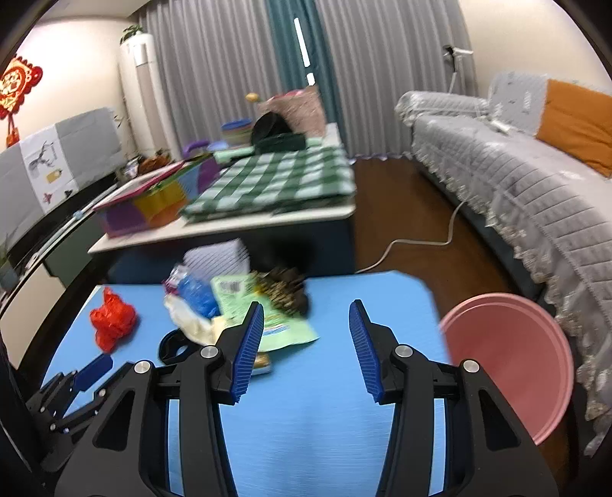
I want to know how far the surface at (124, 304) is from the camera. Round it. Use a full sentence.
Seen from the camera, the surface at (124, 304) lies at a depth of 29 centimetres.
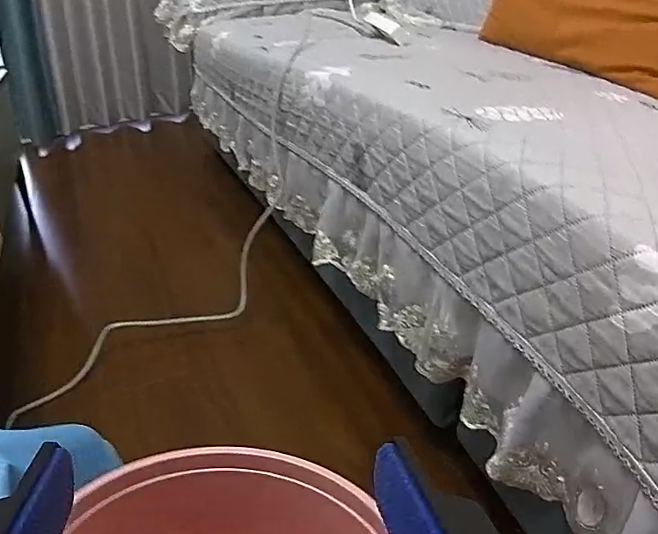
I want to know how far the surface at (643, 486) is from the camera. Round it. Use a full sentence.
Seen from the camera, the surface at (643, 486) lies at a depth of 33 centimetres.
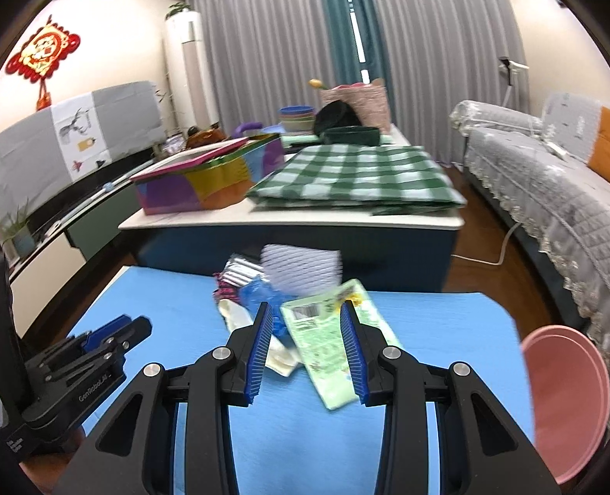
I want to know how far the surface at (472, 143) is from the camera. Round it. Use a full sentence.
Seen from the camera, the surface at (472, 143) lies at a depth of 108 centimetres.
